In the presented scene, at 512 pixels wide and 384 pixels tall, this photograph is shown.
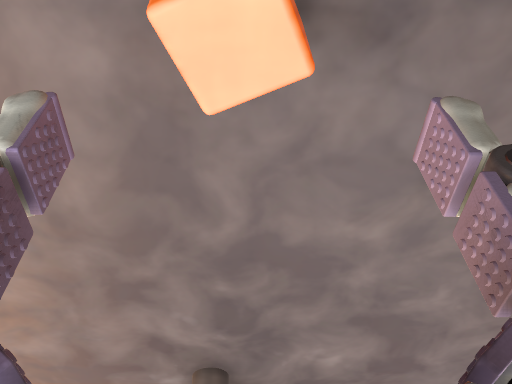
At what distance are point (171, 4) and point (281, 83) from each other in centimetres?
4.1

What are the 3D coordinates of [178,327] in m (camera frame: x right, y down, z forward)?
(-0.052, 0.091, 0.309)

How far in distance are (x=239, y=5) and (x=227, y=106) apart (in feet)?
0.11

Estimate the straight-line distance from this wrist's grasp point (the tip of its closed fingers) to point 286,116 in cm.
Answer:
6.6

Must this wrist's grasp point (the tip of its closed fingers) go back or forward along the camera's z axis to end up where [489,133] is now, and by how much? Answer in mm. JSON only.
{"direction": "back", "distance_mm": 20}

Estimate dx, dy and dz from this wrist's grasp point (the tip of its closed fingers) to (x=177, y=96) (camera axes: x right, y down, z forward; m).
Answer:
(-0.030, -0.020, 0.054)

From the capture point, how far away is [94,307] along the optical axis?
0.29 meters

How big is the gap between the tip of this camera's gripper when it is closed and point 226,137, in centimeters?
7.0

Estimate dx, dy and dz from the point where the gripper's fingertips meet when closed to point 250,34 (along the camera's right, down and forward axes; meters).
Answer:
(0.001, -0.026, -0.003)

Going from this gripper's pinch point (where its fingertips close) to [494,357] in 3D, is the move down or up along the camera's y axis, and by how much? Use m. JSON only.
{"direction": "down", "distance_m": 0.046}

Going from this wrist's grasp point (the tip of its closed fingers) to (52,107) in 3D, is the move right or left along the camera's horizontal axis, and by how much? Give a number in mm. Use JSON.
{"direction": "left", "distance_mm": 53}

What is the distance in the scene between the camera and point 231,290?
0.930ft

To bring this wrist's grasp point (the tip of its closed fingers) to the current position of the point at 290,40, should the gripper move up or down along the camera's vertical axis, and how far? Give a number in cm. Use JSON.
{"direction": "up", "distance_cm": 2.5}

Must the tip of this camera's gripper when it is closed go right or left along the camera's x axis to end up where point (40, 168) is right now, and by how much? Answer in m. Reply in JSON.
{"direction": "left", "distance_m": 0.054}

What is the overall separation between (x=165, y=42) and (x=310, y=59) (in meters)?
0.04

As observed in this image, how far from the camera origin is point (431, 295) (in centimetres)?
29.6

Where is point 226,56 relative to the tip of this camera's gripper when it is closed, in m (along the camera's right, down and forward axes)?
(-0.006, -0.021, 0.001)

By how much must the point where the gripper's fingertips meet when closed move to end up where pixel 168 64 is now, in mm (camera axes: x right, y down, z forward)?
(-32, -31, 44)

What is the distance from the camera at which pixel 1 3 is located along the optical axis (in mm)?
165

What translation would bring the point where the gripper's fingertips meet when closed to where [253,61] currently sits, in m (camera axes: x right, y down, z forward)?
(0.002, -0.020, 0.002)
